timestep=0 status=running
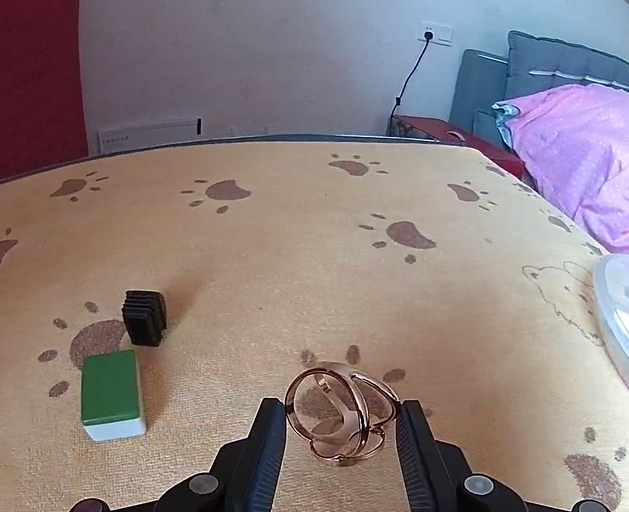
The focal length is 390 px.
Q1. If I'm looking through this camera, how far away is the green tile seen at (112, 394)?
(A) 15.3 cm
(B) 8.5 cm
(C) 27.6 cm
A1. A

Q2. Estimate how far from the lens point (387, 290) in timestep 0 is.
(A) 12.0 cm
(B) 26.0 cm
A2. B

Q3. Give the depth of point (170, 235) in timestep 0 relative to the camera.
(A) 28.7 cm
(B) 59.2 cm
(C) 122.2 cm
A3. A

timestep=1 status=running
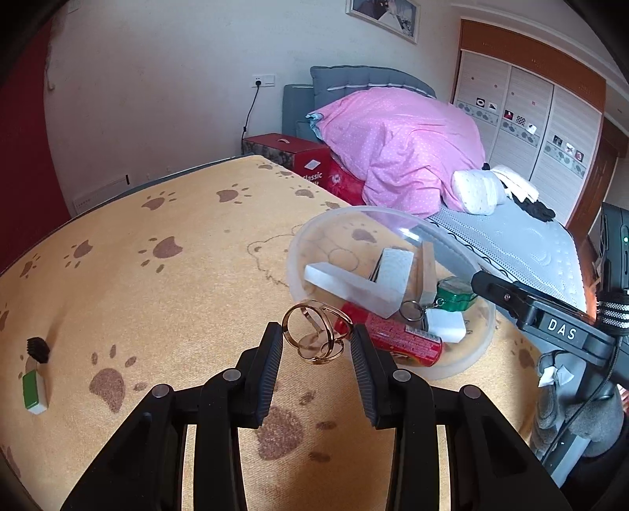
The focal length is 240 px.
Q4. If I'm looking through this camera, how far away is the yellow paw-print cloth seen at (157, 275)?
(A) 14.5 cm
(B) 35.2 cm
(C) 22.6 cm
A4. C

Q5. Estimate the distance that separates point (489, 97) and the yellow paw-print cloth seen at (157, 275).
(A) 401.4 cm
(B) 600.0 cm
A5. A

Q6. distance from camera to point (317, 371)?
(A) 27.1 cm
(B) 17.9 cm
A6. B

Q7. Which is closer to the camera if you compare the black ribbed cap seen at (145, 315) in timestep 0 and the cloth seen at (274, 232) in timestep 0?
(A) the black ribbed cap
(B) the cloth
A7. A

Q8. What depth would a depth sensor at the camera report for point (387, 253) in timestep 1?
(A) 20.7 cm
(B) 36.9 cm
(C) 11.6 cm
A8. A

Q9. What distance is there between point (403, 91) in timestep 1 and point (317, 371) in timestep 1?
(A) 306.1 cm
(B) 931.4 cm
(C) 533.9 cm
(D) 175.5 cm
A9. D

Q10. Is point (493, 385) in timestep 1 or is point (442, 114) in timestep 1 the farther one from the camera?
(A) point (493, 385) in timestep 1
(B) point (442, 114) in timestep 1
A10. B

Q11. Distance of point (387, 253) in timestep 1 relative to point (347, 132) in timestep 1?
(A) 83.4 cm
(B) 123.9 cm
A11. B

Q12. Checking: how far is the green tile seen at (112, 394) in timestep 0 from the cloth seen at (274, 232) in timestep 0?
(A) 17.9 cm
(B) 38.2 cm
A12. A

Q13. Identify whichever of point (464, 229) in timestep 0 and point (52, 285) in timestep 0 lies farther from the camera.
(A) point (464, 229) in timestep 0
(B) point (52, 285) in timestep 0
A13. A

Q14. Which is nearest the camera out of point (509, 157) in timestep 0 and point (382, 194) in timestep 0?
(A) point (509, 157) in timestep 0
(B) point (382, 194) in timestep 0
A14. B

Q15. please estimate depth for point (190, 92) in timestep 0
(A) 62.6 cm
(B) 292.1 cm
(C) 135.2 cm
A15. C

